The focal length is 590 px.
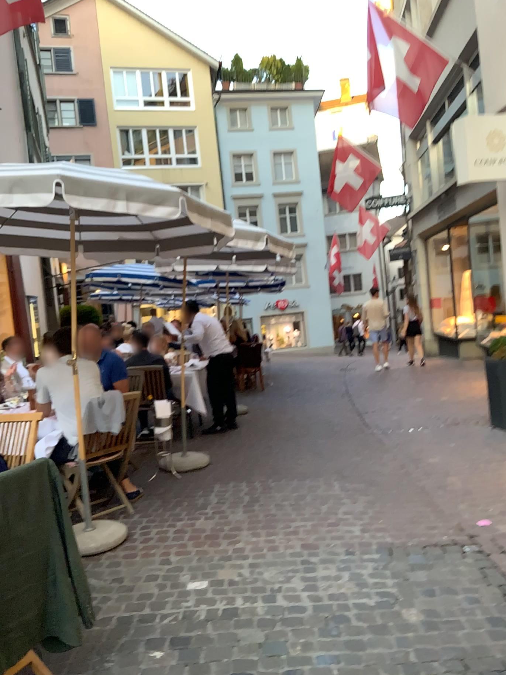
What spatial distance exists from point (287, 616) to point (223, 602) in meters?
0.33

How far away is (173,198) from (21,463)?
1.44m

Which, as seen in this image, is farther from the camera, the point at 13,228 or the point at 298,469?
the point at 298,469

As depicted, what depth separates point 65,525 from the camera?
7.40 feet

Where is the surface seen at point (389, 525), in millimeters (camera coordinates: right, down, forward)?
(838, 1147, 3648)

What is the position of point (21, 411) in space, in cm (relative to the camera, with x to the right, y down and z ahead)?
(-138, 44, 354)

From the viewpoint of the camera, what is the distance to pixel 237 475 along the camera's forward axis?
4776mm

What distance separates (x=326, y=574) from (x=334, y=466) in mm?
1843

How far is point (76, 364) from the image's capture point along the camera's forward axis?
13.3ft

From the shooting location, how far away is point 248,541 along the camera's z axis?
11.6ft

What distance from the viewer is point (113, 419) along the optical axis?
12.9 ft

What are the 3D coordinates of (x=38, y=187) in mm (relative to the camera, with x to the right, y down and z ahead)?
(-991, -694, 2719)

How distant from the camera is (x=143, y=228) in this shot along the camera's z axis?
4403mm

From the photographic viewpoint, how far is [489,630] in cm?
247

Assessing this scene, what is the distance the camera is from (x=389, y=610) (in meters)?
2.64

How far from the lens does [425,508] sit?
3887 mm

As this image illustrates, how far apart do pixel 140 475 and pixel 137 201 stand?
276cm

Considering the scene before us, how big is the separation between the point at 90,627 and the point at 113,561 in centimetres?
83

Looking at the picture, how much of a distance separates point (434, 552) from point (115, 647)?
5.69ft
